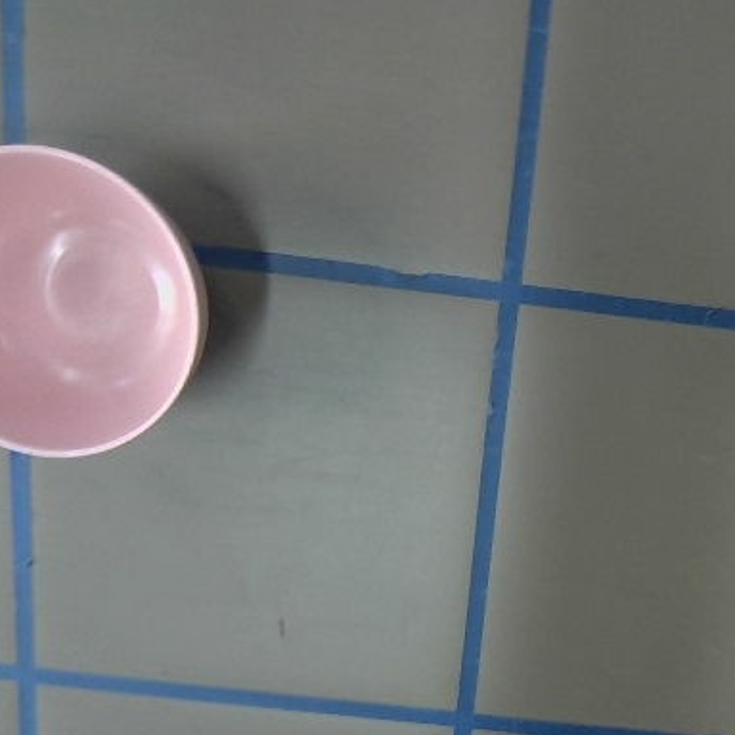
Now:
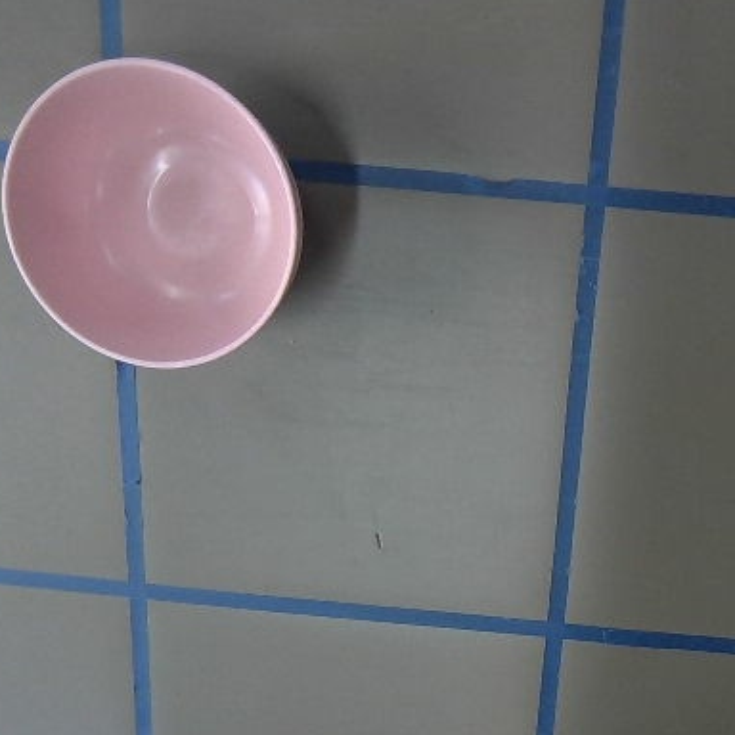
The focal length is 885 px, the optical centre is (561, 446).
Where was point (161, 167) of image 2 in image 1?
[58, 251]
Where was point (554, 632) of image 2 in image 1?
[462, 722]
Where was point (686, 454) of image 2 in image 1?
[597, 547]
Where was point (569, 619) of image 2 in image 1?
[478, 709]
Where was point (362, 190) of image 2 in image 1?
[272, 278]
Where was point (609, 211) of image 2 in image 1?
[523, 308]
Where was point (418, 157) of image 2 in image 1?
[330, 248]
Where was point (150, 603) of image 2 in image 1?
[39, 688]
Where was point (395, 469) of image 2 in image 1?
[301, 557]
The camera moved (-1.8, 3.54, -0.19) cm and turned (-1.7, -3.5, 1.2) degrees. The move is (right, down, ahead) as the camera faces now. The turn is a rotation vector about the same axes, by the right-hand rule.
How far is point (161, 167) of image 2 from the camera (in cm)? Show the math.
Match in image 1: (58, 251)
Lens distortion: small
Corrected for the turn = (58, 251) rotated by (1.7, 3.5, -1.2) degrees = (120, 240)
Shift in y = 240 - 167 = 73 px
Pixels from centre = 240 - 446 = -206 px
Depth = (focal length * move down - pixels from centre * move ahead) / shift = (885 * 3.54 - (-206) * (-0.19)) / 73 = (3132.9 - 39.14) / 73 = 3093.76 / 73 = 42.4 cm
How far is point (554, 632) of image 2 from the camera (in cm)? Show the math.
Match in image 1: (462, 722)
Lens distortion: small
Corrected for the turn = (462, 722) rotated by (1.7, 3.5, -1.2) degrees = (522, 694)
Shift in y = 694 - 632 = 62 px
Pixels from centre = 694 - 446 = 248 px
Depth = (focal length * move down - pixels from centre * move ahead) / shift = (885 * 3.54 - 248 * (-0.19)) / 62 = (3132.9 - (-47.12)) / 62 = 3180.02 / 62 = 51.3 cm
